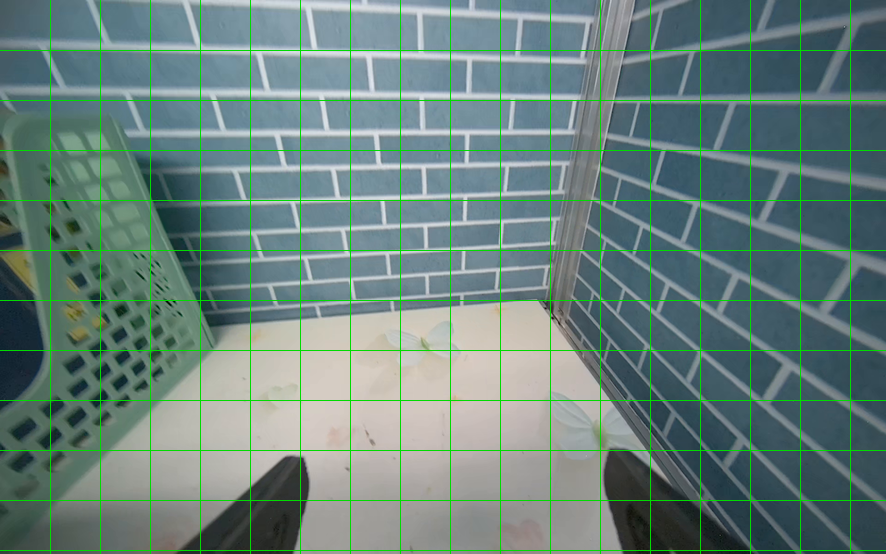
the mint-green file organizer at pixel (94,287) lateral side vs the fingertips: left
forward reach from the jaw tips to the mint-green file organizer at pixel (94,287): 21.7cm
